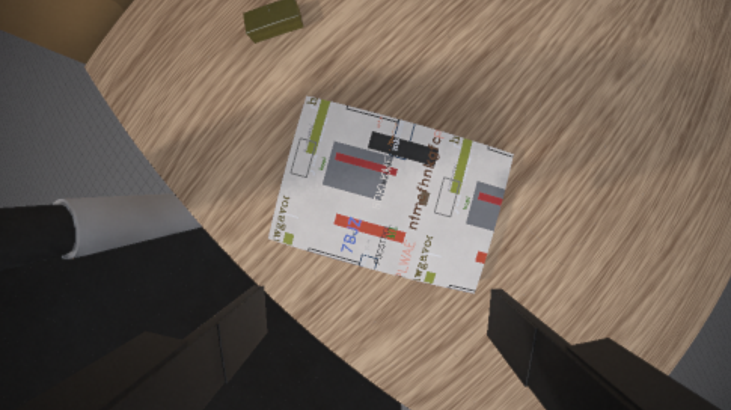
need to line the fingers up with the block at 273,20, which way, left or right?
Left
Lining up with the book at 391,195 — what's the left/right and up/down move for the gripper?
1.2cm to the right, 4.5cm up
To line the tool tip up with the block at 273,20, do you move up or down in the image?
Up
what move, relative to the hand itself, reaches the surface at 389,48
1.3cm to the right, 20.7cm up, 22.7cm forward
Needed: the hand-frame displacement taking the fingertips to the surface at 386,367.
1.0cm to the right, 15.9cm down, 23.3cm forward
Along the gripper's pointing direction, would the book at 391,195 lie beyond a 41cm advance? Return a boolean.
False
How far should I advance the hand so its fingertips are level with the block at 273,20?
19.5cm
